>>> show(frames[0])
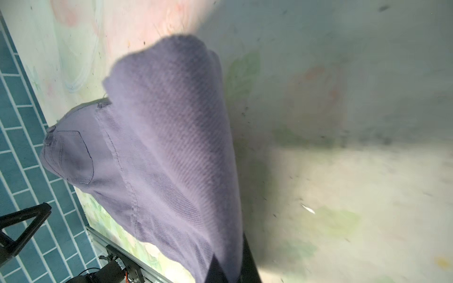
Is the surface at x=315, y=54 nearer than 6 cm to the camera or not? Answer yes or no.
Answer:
No
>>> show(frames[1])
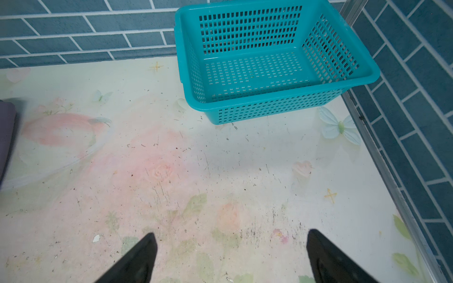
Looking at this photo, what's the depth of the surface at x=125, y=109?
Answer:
36 cm
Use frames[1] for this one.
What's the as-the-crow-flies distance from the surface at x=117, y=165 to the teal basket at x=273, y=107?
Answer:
33 cm
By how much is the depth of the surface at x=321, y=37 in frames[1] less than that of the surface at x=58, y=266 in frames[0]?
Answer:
22 cm
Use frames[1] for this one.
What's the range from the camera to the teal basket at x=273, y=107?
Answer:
33 cm
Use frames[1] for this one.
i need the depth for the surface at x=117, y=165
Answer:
31 cm
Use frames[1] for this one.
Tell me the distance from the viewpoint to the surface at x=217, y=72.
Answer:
41 cm
